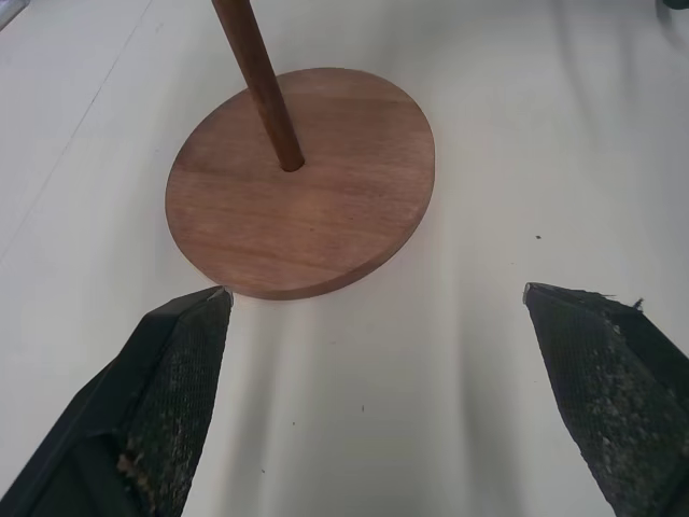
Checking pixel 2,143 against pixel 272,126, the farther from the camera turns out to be pixel 2,143.
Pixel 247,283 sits 7.6 in from the camera.
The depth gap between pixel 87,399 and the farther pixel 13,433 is 5.1 in.
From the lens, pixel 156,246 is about 8.9 in away.
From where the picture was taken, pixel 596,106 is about 8.3 in away.
